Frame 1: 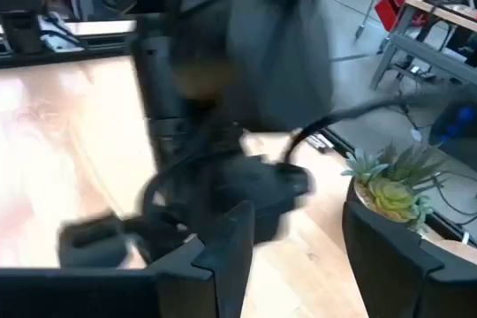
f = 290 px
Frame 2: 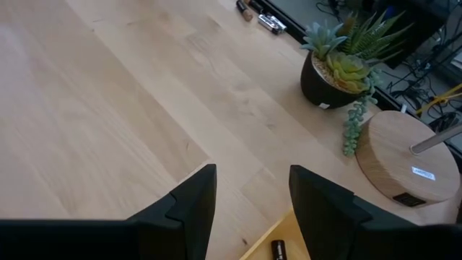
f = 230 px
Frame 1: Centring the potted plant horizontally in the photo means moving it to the left.
